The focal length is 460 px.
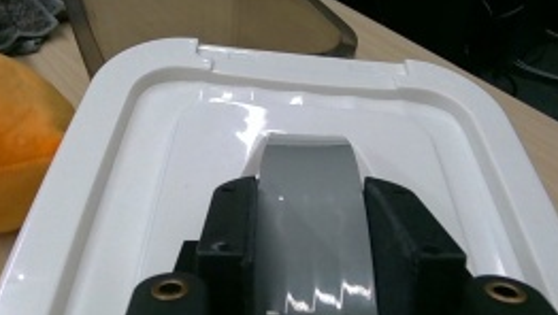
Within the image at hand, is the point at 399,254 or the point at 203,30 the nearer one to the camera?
the point at 399,254

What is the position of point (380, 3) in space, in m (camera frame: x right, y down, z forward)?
(0.384, -0.588, 1.811)

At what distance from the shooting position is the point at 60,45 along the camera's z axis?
0.52 m

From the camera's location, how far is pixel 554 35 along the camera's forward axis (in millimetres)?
2208

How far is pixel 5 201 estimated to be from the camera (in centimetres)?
27.2

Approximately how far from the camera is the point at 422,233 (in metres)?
0.07

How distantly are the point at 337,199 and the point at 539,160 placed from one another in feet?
1.31

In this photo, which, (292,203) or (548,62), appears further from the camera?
(548,62)

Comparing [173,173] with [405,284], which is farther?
[173,173]

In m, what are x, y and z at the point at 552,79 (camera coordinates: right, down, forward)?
(1.110, -0.314, 1.928)

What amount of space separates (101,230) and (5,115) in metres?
0.19

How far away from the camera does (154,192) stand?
0.474 feet

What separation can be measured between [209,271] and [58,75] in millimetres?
473

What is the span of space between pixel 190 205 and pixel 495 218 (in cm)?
10.5

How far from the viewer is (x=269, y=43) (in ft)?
1.34

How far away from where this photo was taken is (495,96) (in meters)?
0.50

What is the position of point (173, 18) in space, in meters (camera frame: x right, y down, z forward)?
(-0.103, -0.135, 0.452)

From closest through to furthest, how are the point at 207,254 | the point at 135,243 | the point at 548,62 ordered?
the point at 207,254, the point at 135,243, the point at 548,62

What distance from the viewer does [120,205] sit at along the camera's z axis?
139mm

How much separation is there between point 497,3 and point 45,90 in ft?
6.14

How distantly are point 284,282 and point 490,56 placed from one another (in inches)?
80.55

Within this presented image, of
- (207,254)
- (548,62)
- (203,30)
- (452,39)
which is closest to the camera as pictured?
(207,254)

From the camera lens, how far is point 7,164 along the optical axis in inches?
10.40
